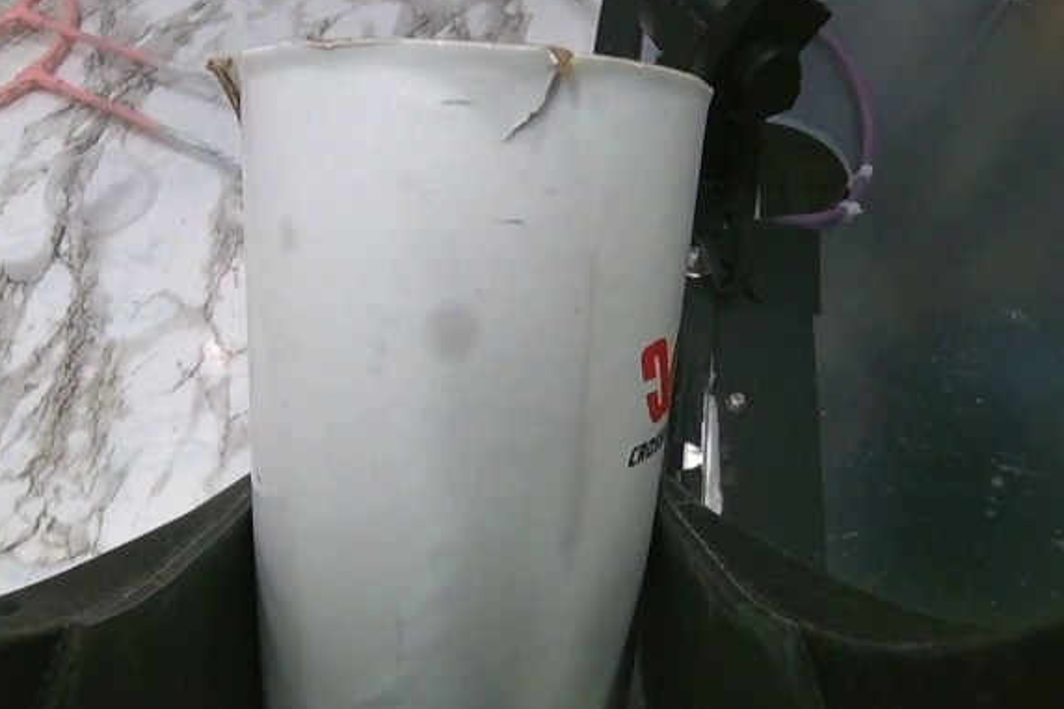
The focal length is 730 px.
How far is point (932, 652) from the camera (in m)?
0.04
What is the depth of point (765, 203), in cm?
47.9
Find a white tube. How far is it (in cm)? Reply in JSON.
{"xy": [467, 434], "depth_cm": 8.2}
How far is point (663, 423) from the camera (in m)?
0.10
